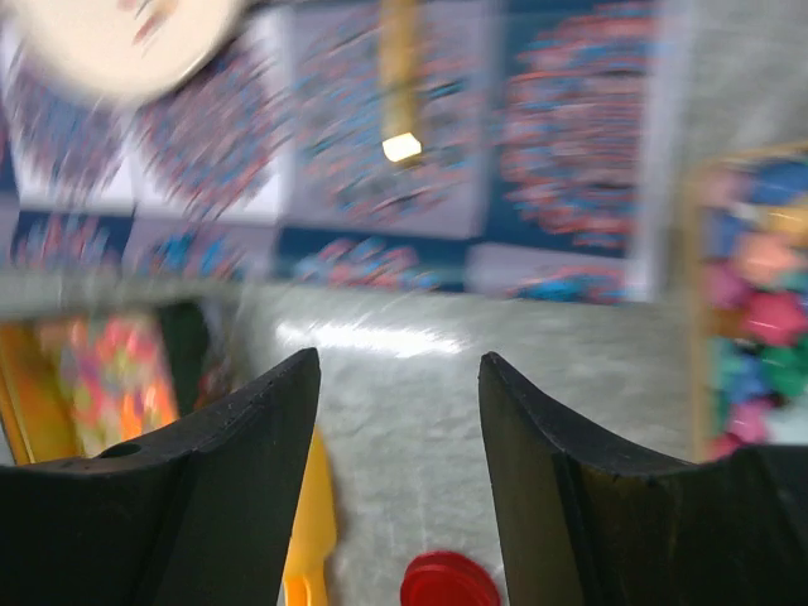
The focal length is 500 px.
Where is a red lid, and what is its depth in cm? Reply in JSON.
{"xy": [442, 577], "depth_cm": 30.6}
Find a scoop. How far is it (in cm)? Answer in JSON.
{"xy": [312, 543], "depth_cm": 31.5}
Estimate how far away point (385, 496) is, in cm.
31.8
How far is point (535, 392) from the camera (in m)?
0.11
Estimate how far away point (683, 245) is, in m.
0.23
